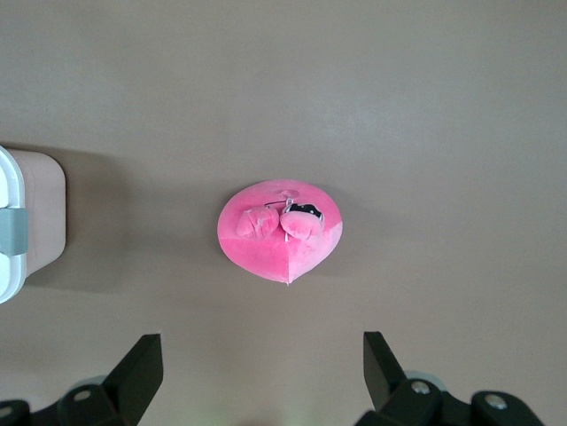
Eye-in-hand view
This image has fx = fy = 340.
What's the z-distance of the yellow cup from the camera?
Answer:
no yellow cup in this image
From where the camera is, is pixel (452, 95) the more distant one compared to the toy? (yes/no)
Answer:
yes
Point to the box, then give the depth in centimeters.
Answer:
(36, 217), 50.8 centimetres
In this picture, how far from the camera is pixel (414, 297)?
Answer:
61.8 centimetres
